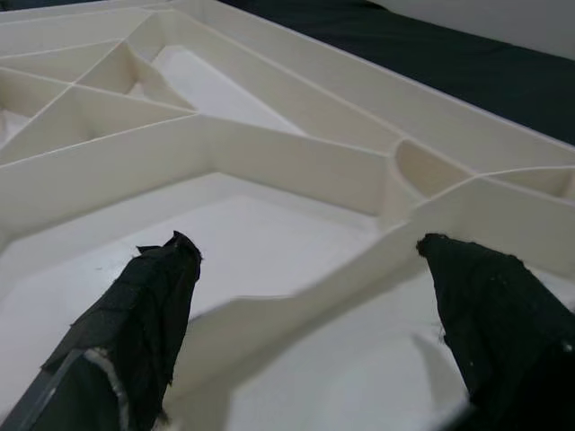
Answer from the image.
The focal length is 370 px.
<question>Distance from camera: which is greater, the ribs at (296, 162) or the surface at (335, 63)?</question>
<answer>It would be the surface at (335, 63).</answer>
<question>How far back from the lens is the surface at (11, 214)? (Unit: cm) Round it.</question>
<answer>Looks like 17 cm.</answer>
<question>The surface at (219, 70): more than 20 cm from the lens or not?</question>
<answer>yes</answer>
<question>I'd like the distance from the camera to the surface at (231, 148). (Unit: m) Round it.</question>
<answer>Approximately 0.21 m.</answer>
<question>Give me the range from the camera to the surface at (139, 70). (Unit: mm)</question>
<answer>Roughly 297 mm from the viewpoint.</answer>
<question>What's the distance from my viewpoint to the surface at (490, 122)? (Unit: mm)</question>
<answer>Depth: 202 mm.</answer>
